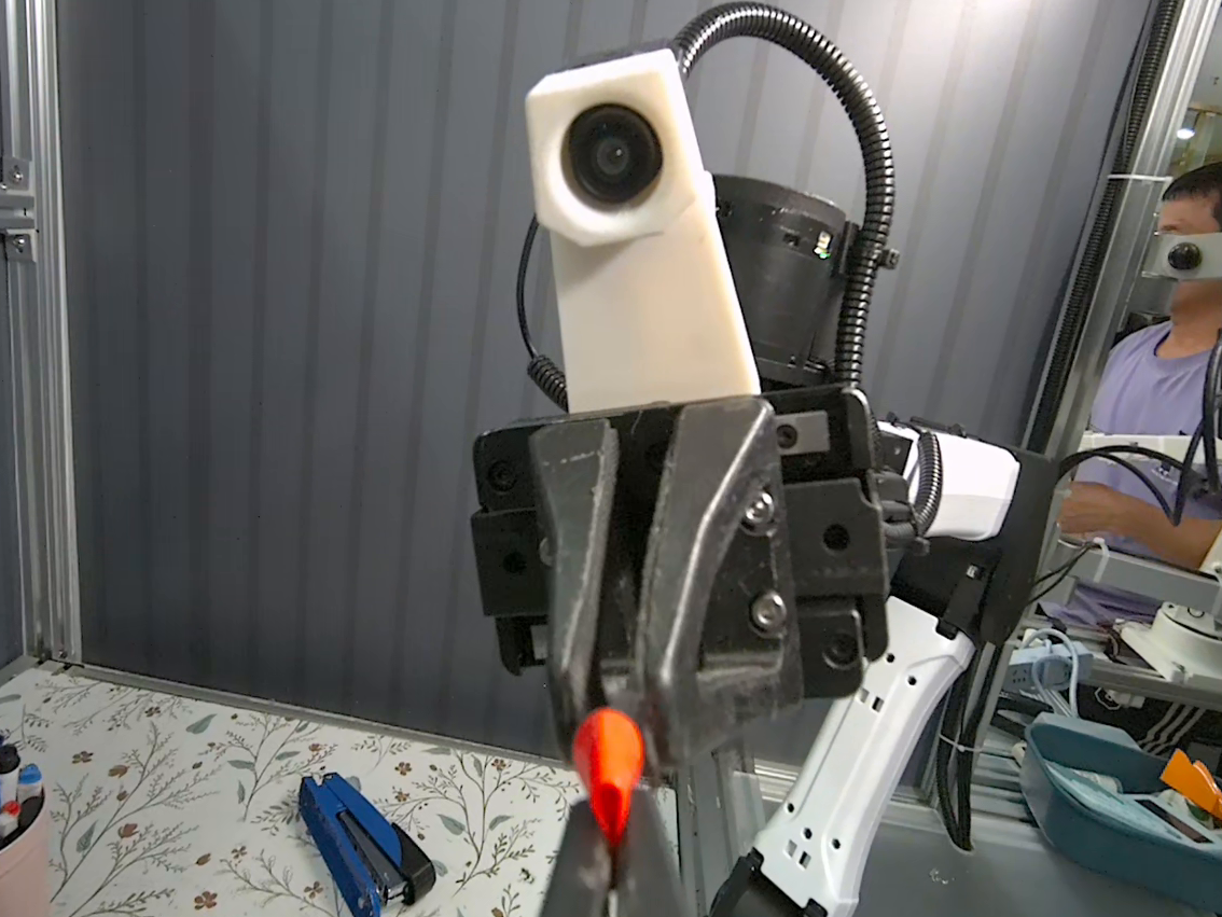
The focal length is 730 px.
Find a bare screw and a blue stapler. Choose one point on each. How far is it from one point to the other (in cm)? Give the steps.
Bare screw: pixel (764, 610), depth ≈ 14.0 cm
Blue stapler: pixel (376, 862), depth ≈ 59.7 cm
Difference across the image ≈ 37.2 cm
Depth difference = 59.7 − 14.0 = 45.7 cm
Distance = √(difference across the image² + depth difference²) = √(37.2² + 45.7²) = 58.9 cm
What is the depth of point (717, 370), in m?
0.167
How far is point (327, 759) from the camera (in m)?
0.725
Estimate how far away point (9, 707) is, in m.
0.719
